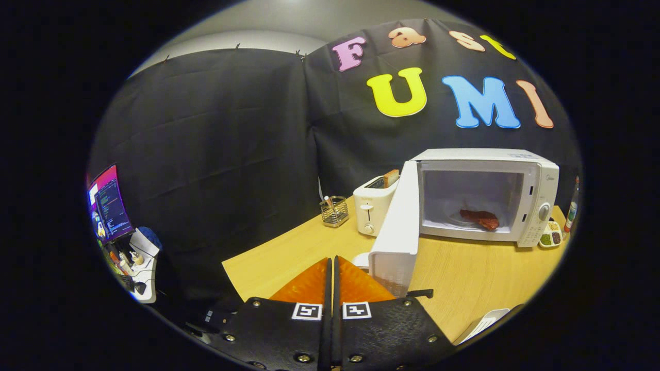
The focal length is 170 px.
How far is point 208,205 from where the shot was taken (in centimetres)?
68.1

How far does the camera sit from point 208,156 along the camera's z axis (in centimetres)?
65.7

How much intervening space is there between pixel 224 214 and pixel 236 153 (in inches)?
14.55

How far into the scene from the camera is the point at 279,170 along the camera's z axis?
3.015 ft

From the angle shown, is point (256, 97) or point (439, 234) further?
point (256, 97)

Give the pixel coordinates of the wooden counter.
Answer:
(464, 278)

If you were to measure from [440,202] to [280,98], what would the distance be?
1039 mm

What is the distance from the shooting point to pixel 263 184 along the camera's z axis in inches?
34.31

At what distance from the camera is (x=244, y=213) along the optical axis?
813 mm

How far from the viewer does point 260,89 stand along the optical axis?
0.76m

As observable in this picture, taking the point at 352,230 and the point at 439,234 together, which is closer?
the point at 439,234

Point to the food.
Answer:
(480,218)

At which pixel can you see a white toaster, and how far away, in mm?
[372,206], 457 mm

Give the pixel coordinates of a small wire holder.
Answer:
(334, 211)

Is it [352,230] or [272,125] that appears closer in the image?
[352,230]

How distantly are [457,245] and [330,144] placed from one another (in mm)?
890

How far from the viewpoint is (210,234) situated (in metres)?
0.69

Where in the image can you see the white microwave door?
(398, 232)

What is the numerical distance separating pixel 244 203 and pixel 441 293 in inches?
36.31

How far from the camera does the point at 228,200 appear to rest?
2.468 feet

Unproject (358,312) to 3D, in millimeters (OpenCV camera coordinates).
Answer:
(11, 66, 61)

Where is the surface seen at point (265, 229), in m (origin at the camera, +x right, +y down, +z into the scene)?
(-0.402, 0.246, 0.896)
